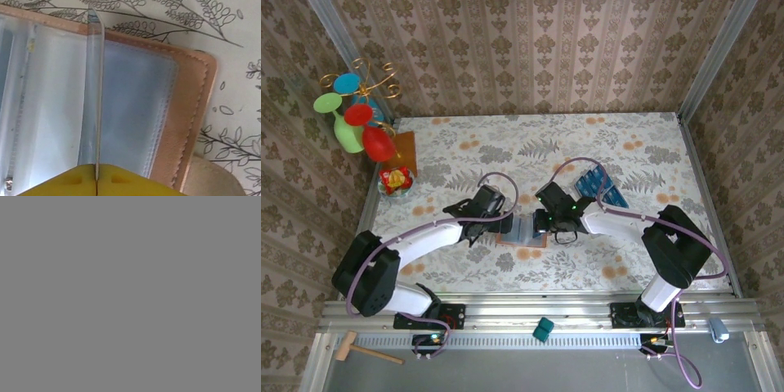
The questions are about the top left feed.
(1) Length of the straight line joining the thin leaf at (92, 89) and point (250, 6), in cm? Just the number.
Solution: 6.9
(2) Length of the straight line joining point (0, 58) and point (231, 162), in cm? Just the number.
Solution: 10.8
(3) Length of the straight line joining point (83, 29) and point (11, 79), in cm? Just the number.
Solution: 4.2
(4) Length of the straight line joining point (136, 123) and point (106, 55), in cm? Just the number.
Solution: 3.1
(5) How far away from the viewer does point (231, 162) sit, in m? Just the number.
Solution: 0.127
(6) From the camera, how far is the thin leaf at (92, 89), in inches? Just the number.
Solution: 5.0
